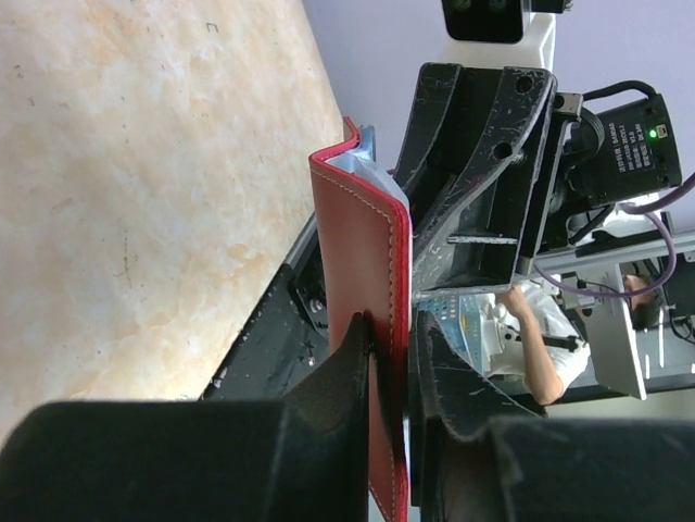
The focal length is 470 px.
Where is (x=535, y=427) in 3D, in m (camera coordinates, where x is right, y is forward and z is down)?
(0.014, 0.033, 0.012)

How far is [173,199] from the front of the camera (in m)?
0.32

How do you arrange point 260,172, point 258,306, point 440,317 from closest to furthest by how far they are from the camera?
point 258,306 < point 260,172 < point 440,317

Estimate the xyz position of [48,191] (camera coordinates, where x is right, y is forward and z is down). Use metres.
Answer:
(-0.140, 0.236, -0.033)

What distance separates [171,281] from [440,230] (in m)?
0.19

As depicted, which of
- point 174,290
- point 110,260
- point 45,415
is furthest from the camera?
point 174,290

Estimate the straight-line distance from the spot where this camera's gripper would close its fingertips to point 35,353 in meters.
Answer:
0.17

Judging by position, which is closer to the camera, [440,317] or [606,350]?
[440,317]

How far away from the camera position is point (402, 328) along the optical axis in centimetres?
11.3

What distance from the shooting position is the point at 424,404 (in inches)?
3.21

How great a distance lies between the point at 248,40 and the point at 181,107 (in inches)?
6.15

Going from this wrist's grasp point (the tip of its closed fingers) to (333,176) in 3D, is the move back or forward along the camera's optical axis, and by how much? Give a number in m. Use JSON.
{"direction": "back", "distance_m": 0.018}

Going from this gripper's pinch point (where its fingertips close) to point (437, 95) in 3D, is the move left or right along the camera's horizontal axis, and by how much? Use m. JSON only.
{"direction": "right", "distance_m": 0.026}

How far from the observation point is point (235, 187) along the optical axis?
1.273 ft

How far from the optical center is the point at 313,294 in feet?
1.51

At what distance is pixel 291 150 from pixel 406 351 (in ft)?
1.38

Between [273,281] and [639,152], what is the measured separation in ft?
0.97

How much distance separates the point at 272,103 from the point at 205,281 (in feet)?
0.75

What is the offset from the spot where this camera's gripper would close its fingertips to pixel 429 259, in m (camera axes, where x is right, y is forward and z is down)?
(0.015, 0.029, -0.020)

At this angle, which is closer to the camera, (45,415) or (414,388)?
(45,415)

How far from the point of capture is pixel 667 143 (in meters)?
0.24

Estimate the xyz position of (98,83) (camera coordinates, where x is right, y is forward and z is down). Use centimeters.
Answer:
(-13.9, 27.8, -10.0)

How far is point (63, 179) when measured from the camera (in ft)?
0.80

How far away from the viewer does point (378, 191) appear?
0.362 feet

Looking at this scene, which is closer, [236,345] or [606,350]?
[236,345]

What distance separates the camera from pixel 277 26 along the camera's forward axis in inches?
20.89

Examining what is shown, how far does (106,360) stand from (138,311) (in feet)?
0.11
